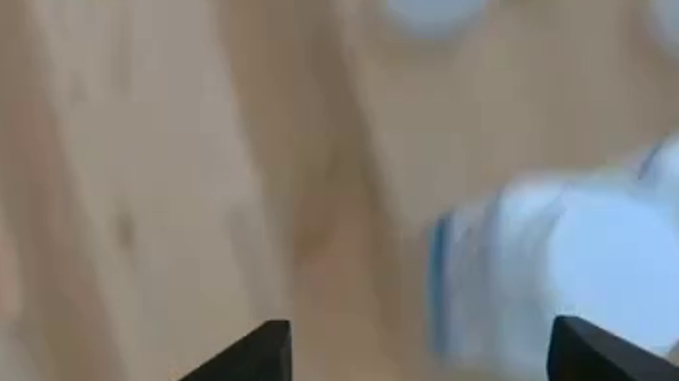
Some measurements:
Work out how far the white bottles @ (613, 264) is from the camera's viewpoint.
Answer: ~0.139 metres.
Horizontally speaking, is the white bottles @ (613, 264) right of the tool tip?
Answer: Yes.
